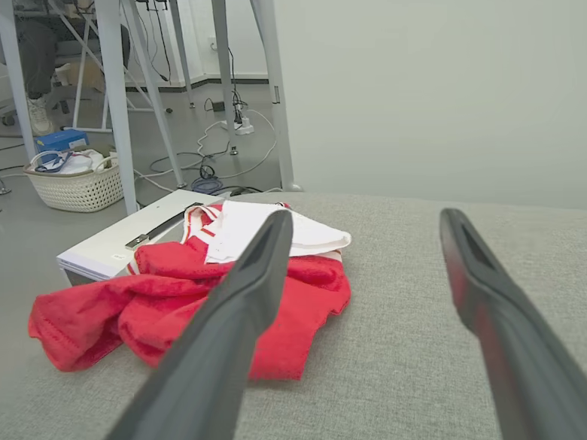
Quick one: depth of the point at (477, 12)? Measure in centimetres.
51.8 centimetres
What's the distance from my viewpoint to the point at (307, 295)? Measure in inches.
11.3 inches
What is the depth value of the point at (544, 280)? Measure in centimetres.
29.8 centimetres
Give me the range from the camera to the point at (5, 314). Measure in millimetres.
960 millimetres
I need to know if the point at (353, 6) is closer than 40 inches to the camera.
Yes
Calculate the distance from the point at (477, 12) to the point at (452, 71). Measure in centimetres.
9.5 centimetres
